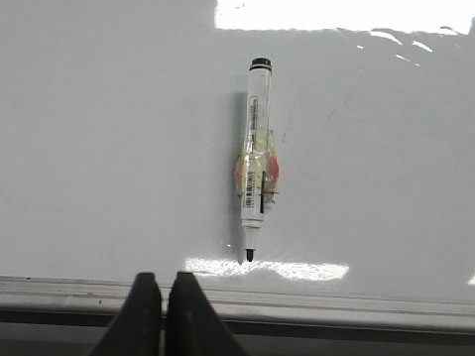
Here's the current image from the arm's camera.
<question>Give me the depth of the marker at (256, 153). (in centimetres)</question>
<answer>32.0</answer>
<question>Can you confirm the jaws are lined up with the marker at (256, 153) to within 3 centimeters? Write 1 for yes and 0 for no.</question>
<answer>0</answer>
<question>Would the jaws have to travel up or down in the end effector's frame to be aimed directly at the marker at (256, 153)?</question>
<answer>down</answer>
